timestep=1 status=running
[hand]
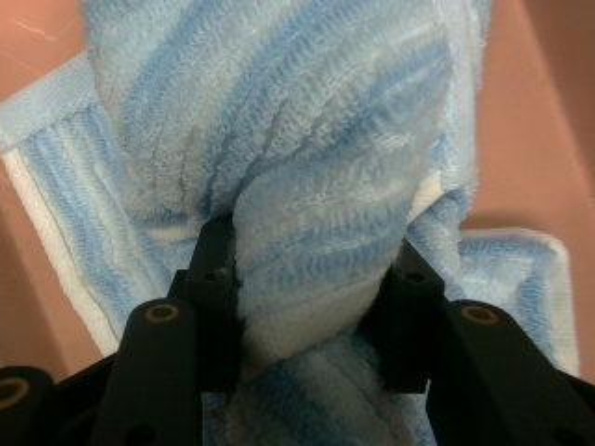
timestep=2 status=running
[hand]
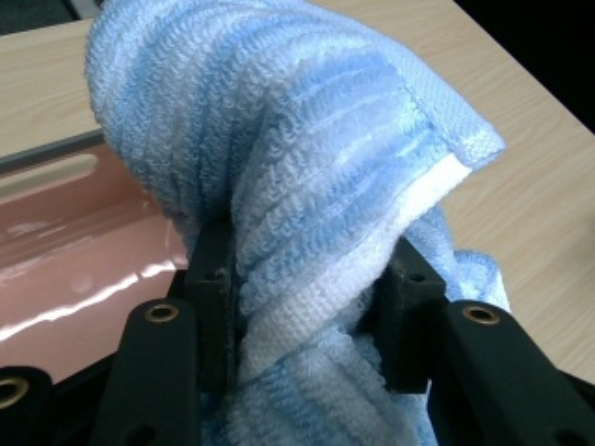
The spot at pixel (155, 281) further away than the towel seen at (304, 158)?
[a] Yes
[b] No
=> [a]
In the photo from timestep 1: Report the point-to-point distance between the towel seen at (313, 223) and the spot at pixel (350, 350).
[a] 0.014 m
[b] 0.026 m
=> [b]
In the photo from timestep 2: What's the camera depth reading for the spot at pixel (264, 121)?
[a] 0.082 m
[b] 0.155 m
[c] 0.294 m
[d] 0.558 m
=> [a]
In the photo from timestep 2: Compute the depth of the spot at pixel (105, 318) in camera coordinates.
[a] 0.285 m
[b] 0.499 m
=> [a]
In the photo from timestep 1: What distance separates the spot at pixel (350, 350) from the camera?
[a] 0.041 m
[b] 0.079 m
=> [b]
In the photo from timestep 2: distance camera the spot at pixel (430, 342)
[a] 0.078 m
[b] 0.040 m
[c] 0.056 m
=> [a]
